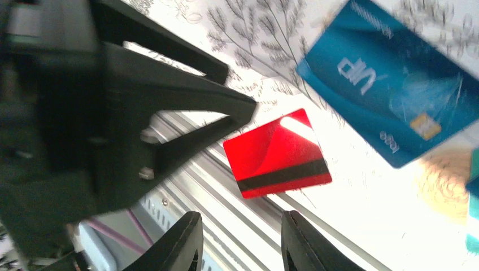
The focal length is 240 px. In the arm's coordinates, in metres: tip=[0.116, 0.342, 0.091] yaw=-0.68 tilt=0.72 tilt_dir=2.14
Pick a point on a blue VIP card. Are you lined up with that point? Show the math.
Blue VIP card: pixel (400, 91)
Spot straight below the gripper: (329, 165)
Error right in the image ≈ 0.033 m
Error up in the image ≈ 0.048 m
Image right, in the arm's axes = (cos(yaw), sin(yaw)) = (cos(-0.68), sin(-0.68)) = (0.778, -0.629)
Image up, in the arm's axes = (-sin(yaw), cos(yaw)) = (0.629, 0.778)
Move = error right × image right + error up × image up = 0.033 × (0.778, -0.629) + 0.048 × (0.629, 0.778) = (0.056, 0.017) m
Goal = tip + move = (0.116, 0.342) + (0.056, 0.017) = (0.172, 0.359) m
Length of the move = √(0.056² + 0.017²) = 0.059 m
Lined up (within 0.02 m)? 0.059 ≥ 0.02, so no
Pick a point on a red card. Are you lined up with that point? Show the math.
Red card: pixel (273, 154)
Spot straight below the gripper: (329, 165)
Error right in the image ≈ -0.042 m
Error up in the image ≈ -0.001 m
Image right, in the arm's axes = (cos(yaw), sin(yaw)) = (cos(-0.68), sin(-0.68)) = (0.778, -0.629)
Image up, in the arm's axes = (-sin(yaw), cos(yaw)) = (0.629, 0.778)
Move = error right × image right + error up × image up = -0.042 × (0.778, -0.629) + (-0.001) × (0.629, 0.778) = (-0.033, 0.026) m
Goal = tip + move = (0.116, 0.342) + (-0.033, 0.026) = (0.083, 0.368) m
Length of the move = √((-0.033)² + 0.026²) = 0.042 m
Lined up (within 0.02 m)? 0.042 ≥ 0.02, so no
